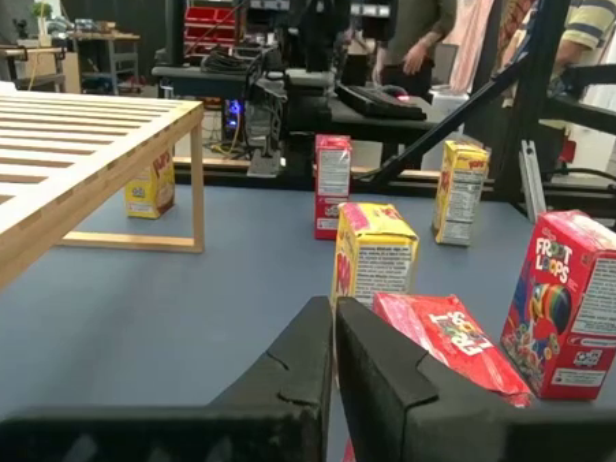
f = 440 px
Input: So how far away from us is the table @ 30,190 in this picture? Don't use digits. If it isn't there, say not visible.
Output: Eighteen centimetres
